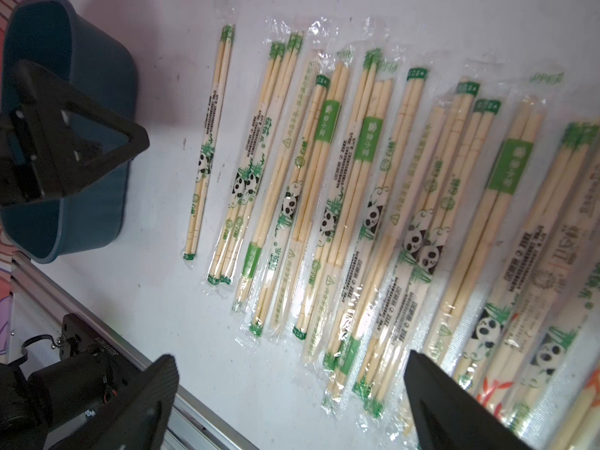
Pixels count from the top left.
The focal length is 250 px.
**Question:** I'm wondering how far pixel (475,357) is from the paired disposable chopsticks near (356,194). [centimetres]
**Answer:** 11.8cm

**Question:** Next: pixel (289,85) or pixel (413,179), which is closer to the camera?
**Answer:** pixel (413,179)

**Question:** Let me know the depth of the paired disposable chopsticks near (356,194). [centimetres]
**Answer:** 18.0cm

